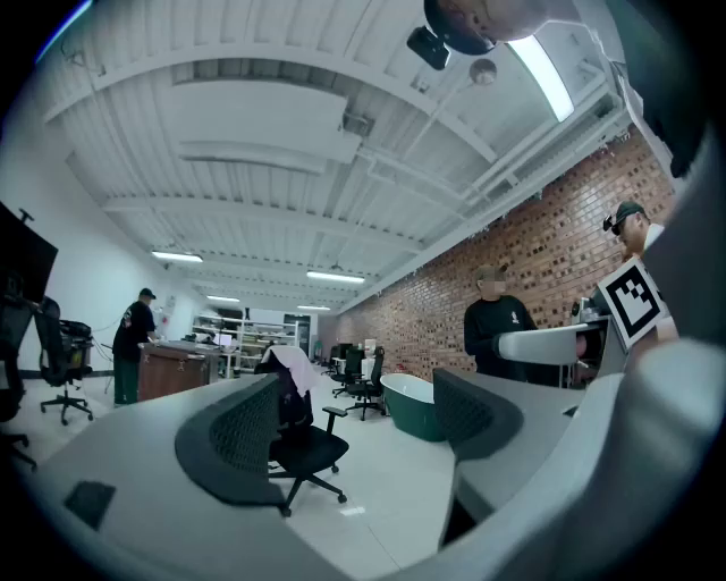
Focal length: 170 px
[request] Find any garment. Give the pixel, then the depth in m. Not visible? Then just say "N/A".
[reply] (x=298, y=367), 1.3 metres
